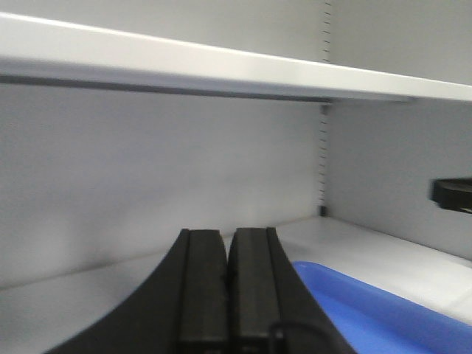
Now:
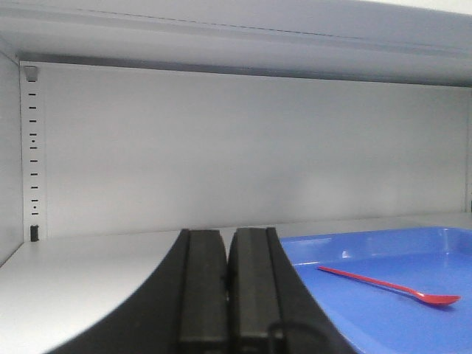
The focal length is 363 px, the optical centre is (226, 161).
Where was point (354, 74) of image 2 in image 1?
[217, 93]
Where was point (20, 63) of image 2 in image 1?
out of view
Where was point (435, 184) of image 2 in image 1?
[291, 194]
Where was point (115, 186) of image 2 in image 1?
out of view
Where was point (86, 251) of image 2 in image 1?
out of view
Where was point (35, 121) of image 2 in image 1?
out of view
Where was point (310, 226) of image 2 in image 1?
hidden
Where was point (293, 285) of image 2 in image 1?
on the gripper
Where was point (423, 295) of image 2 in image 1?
out of view
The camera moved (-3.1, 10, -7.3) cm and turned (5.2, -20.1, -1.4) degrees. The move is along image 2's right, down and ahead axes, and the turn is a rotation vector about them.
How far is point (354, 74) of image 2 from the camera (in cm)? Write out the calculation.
Match in image 1: (217, 93)
Lens distortion: small
Without the rotation = (217, 93) rotated by (-5.2, 20.1, 1.4) degrees = (349, 126)
Shift in y = 126 - 74 = 52 px
Pixels from centre = 126 - 161 = -35 px
Depth = (focal length × move down - pixels from centre × move ahead) / shift = (363 × 10 - (-35) × (-7.3)) / 52 = (3630 - 255.5) / 52 = 3374.5 / 52 = 64.9 cm
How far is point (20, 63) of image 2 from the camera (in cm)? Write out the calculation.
Match in image 1: out of view, so can't triangulate
Depth by eye ≈ 52.1 cm
